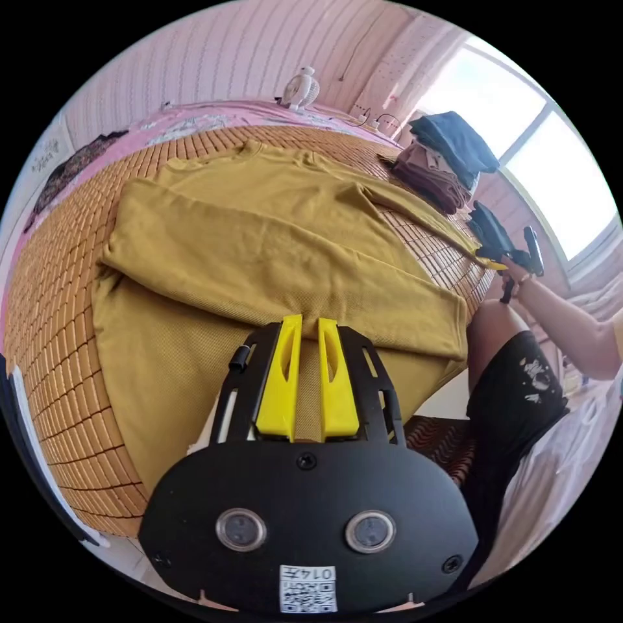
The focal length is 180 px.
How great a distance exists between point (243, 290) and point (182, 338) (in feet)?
0.24

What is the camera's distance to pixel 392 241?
0.26m

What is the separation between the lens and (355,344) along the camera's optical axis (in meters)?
0.10

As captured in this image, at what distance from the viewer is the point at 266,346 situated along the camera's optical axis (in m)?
0.10

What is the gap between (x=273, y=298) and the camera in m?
0.17

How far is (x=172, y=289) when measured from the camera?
142 millimetres

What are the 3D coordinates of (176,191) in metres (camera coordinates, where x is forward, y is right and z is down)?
(0.194, -0.212, -0.194)

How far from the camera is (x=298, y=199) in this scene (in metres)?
0.25

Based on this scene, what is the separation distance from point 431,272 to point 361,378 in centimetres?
29.4

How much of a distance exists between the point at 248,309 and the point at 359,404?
0.12 metres

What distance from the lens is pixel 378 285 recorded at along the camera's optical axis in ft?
0.67

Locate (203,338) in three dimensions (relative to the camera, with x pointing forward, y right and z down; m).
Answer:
(0.149, -0.100, 0.019)

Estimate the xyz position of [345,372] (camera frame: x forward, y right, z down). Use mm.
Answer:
(83, 15, 26)

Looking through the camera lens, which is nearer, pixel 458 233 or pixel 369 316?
pixel 369 316

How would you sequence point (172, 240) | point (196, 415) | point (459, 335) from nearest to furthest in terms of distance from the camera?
point (196, 415), point (172, 240), point (459, 335)

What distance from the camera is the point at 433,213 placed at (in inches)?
14.70

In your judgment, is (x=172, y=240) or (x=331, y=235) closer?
(x=172, y=240)

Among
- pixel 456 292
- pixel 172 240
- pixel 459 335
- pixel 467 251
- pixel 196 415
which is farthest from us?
pixel 467 251

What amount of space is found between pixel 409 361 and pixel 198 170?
1.476 ft

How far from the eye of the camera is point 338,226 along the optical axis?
0.24 m

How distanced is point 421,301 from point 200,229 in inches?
11.65

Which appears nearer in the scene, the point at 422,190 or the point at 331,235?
the point at 331,235

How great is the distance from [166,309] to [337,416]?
0.18 metres
